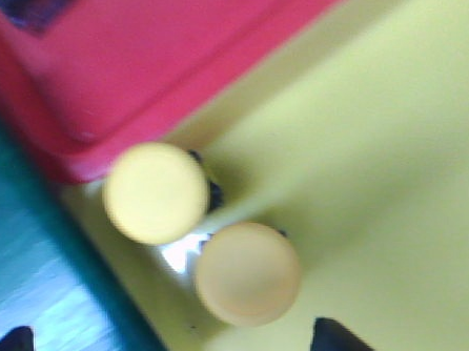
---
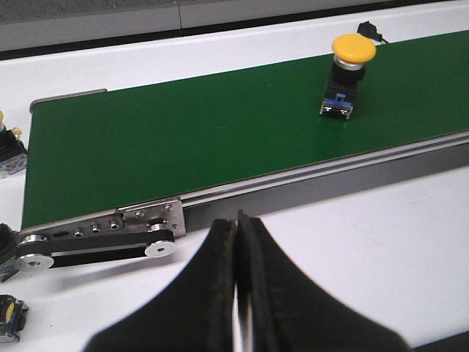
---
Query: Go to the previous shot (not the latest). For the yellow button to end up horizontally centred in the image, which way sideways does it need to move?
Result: right
